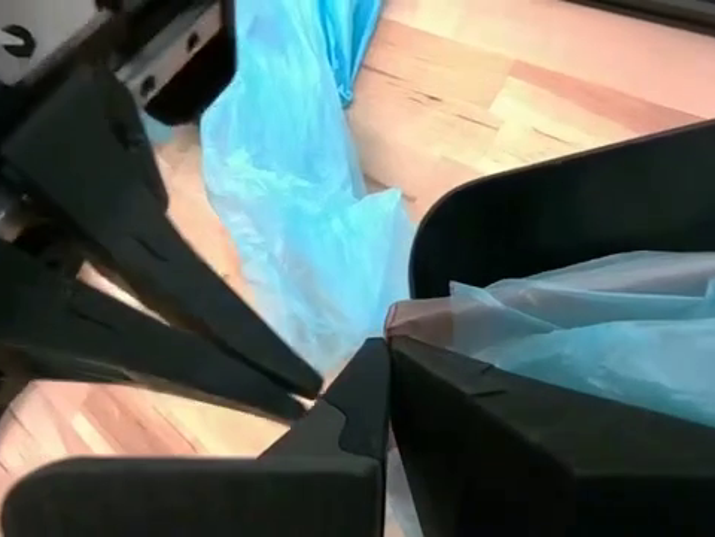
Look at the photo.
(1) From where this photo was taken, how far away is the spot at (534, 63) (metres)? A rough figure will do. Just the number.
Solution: 0.36
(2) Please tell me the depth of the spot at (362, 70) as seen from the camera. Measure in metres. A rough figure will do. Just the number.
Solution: 0.42
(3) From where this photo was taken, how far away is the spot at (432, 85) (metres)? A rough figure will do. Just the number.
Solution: 0.39
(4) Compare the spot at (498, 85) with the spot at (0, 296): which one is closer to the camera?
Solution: spot at (0, 296)
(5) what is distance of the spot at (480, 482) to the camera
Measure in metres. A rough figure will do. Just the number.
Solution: 0.06
